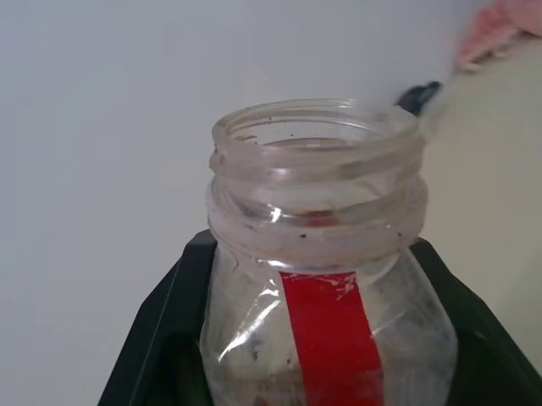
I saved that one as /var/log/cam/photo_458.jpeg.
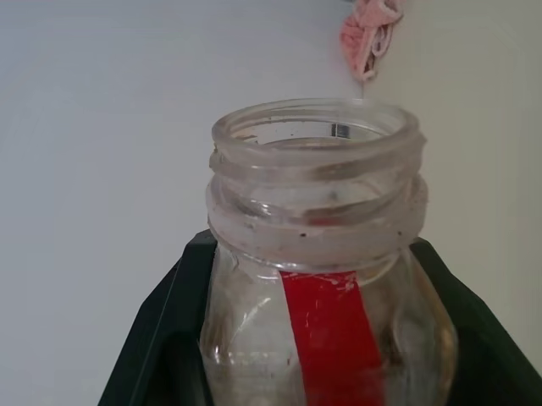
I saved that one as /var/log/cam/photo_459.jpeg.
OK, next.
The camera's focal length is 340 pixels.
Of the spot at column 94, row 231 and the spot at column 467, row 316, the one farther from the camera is the spot at column 94, row 231.
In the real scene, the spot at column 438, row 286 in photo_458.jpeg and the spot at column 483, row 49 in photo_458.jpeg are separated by 27.7 in, point to point.
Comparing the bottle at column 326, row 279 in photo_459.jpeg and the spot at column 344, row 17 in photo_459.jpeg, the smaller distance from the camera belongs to the bottle at column 326, row 279 in photo_459.jpeg.
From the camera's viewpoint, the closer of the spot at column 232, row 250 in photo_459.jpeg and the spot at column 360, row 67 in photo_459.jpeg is the spot at column 232, row 250 in photo_459.jpeg.
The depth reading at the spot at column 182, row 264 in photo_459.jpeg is 2.8 in.
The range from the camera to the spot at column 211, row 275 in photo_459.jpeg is 2.7 in.
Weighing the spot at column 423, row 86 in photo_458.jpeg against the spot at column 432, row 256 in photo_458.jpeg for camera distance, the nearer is the spot at column 432, row 256 in photo_458.jpeg.
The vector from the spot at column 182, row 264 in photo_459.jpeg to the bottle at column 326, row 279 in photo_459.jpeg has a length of 1.2 in.
